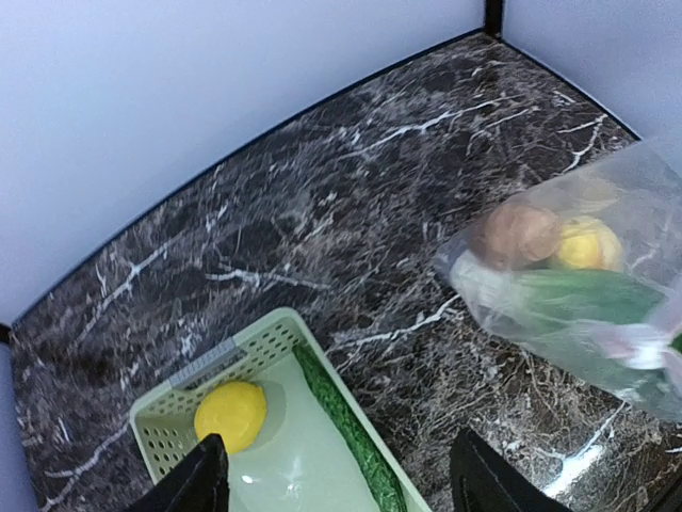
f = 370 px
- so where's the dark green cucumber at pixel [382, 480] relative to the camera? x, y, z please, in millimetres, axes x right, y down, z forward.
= (45, 202, 287)
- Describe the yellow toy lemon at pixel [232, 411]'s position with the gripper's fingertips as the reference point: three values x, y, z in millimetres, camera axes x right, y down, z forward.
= (-98, 94, 229)
